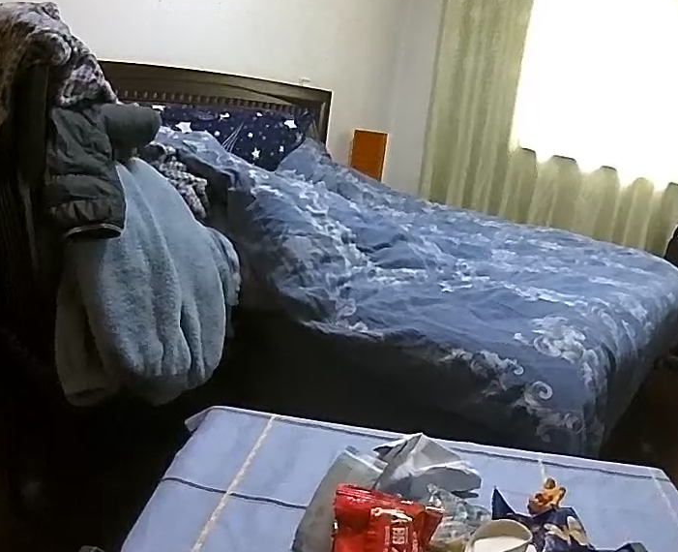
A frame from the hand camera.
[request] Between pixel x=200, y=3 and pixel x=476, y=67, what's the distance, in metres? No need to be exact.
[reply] 1.82 m
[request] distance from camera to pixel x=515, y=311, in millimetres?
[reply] The camera is 1012 mm from pixel x=515, y=311.
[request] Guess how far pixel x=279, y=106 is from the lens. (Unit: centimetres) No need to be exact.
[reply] Looks like 304 cm.
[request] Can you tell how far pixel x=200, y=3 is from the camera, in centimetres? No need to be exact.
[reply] I'd say 254 cm.
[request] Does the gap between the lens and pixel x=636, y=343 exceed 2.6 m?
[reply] no
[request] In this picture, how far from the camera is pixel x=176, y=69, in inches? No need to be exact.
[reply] About 98 in.
